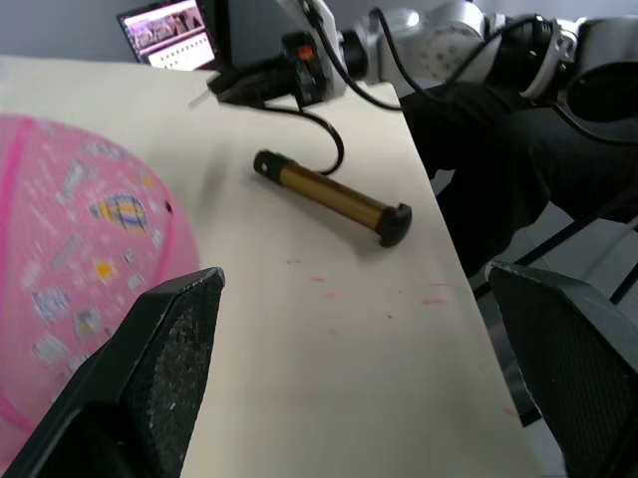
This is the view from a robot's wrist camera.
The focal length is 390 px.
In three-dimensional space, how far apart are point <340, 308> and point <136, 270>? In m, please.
The distance is about 0.181 meters.
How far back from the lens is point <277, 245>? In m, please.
The camera is 0.355 meters from point <277, 245>.
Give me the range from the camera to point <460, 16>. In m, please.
0.315 meters or so.
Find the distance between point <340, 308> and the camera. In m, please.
The depth is 0.307 meters.
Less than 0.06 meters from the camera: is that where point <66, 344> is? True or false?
False
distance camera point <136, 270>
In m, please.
The camera is 0.156 meters from point <136, 270>.
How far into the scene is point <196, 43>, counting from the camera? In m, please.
Somewhere near 1.013 meters.
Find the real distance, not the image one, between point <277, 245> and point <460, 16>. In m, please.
Roughly 0.244 meters in a straight line.
